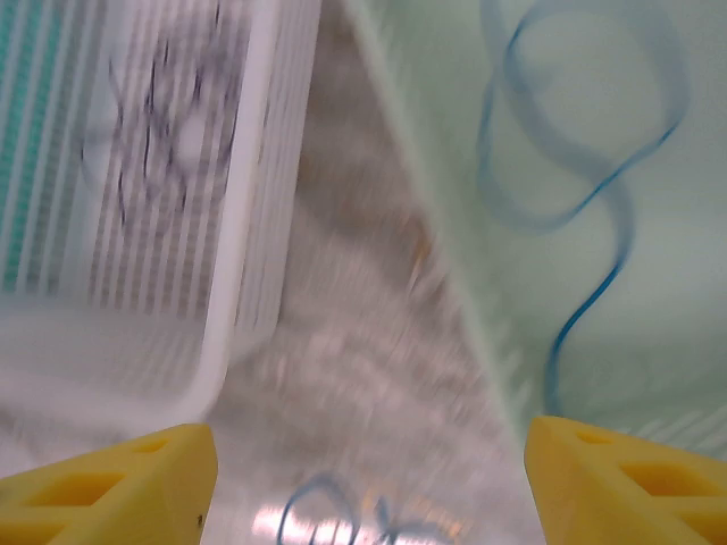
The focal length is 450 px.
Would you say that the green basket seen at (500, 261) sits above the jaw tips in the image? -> yes
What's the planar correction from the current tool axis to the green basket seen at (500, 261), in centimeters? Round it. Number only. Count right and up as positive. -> 7, -3
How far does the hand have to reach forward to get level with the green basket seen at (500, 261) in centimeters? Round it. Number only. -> 16
